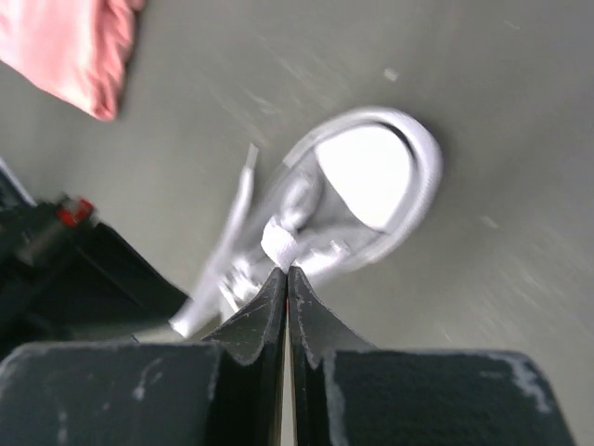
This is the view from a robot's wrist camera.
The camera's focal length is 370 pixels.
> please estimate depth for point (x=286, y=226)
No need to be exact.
Somewhere near 24 centimeters.
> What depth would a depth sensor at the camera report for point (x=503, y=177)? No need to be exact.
It's 22 centimeters away.
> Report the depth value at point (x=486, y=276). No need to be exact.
It's about 24 centimeters away.
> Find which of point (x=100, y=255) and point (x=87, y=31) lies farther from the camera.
Point (x=87, y=31) is the more distant one.
